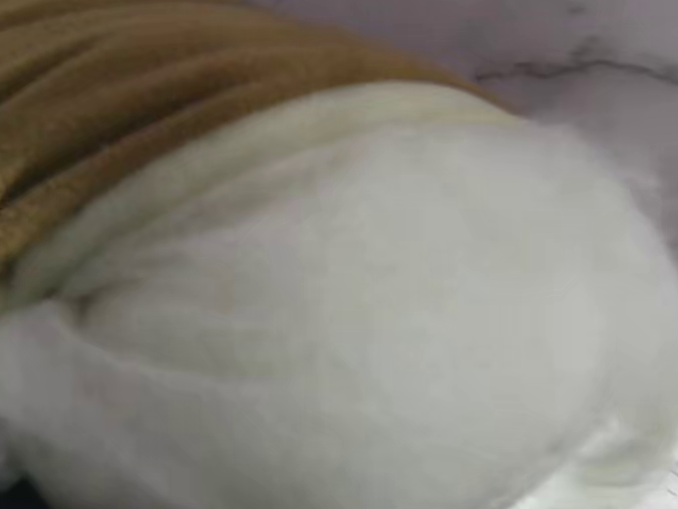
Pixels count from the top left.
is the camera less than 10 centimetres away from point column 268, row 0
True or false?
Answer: false
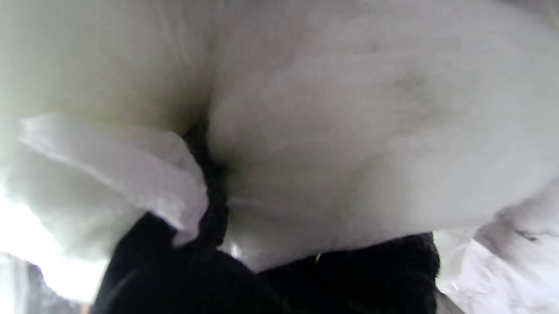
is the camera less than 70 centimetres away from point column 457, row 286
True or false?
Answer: true
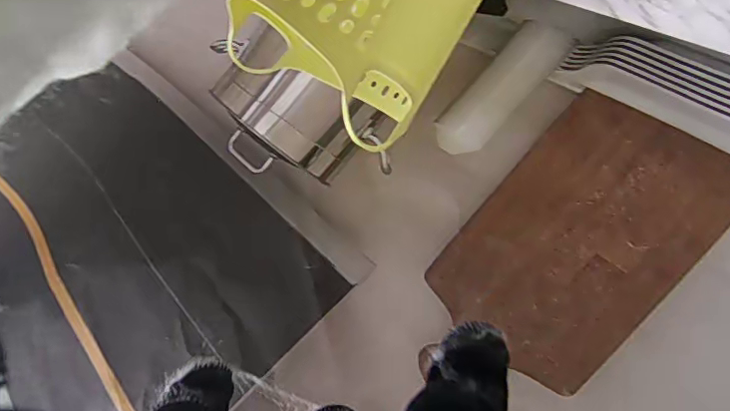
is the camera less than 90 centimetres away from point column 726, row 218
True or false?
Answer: true
